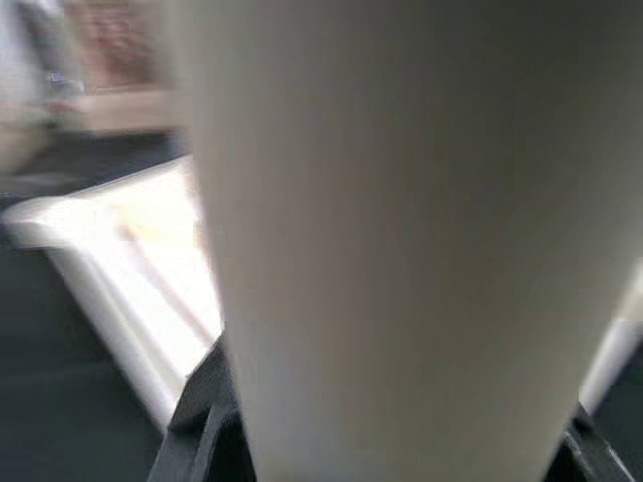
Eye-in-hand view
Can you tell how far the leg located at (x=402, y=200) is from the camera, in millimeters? 46
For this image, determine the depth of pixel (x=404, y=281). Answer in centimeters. 4.9
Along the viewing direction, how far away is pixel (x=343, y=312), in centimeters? 5.2
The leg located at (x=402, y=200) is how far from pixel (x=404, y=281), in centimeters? 1.0
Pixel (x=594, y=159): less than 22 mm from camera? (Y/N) N
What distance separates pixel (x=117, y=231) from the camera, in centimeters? 39.5
